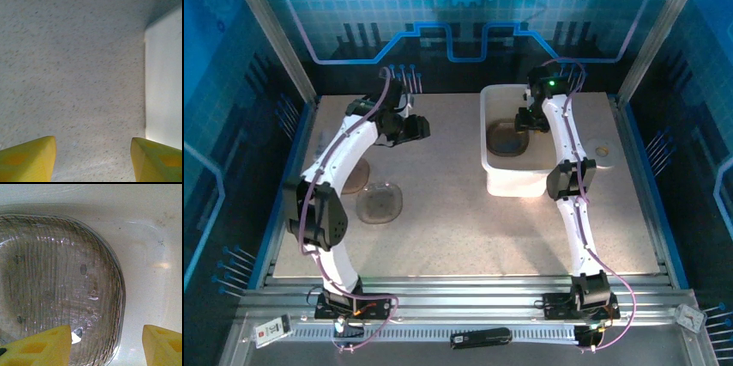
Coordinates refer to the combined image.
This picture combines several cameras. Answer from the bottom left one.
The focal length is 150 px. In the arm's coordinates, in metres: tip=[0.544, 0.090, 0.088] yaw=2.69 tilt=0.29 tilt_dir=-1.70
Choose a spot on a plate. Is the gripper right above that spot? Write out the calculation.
Plate: at (50, 279)
Where the gripper would land: (111, 302)
Error right in the picture ≈ -0.058 m
Error up in the picture ≈ 0.024 m
Picture right, in the arm's axes = (cos(yaw), sin(yaw)) = (cos(2.69), sin(2.69)) = (-0.900, 0.436)
Picture up, in the arm's axes = (-sin(yaw), cos(yaw)) = (-0.436, -0.900)
Move = error right × picture right + error up × picture up = -0.058 × (-0.900, 0.436) + 0.024 × (-0.436, -0.900) = (0.042, -0.047) m
Target = tip + move = (0.544, 0.090) + (0.042, -0.047) = (0.586, 0.043) m
Distance to move = √(0.042² + (-0.047)²) = 0.063 m
Lined up (within 0.02 m)? 0.063 ≥ 0.02, so no
